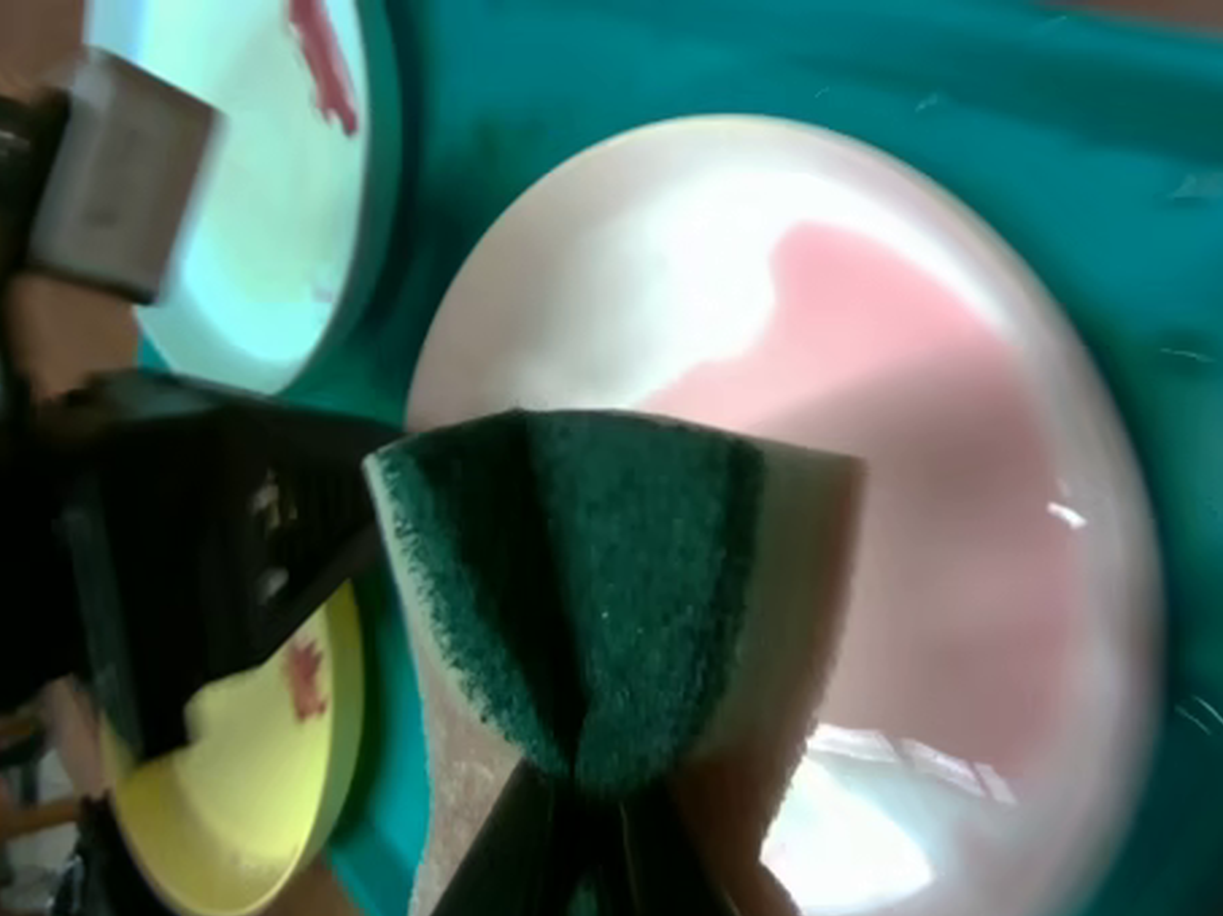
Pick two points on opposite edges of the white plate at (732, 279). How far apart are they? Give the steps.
Actual size ≈ 17.2 cm
Opposite edges: (575, 161), (1108, 852)
Apparent size = √((1108 − 575)² + (852 − 161)²) = 873 px
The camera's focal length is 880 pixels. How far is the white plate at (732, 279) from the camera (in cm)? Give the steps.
Depth = focal length × actual size ÷ apparent size = 880 × 17.2 ÷ 873 = 17.3 cm
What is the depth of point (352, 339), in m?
0.29
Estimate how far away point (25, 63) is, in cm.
47.5
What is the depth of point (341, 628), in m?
0.29
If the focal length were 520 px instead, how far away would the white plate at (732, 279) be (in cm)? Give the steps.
Depth = focal length × actual size ÷ apparent size = 520 × 17.2 ÷ 873 = 10.2 cm
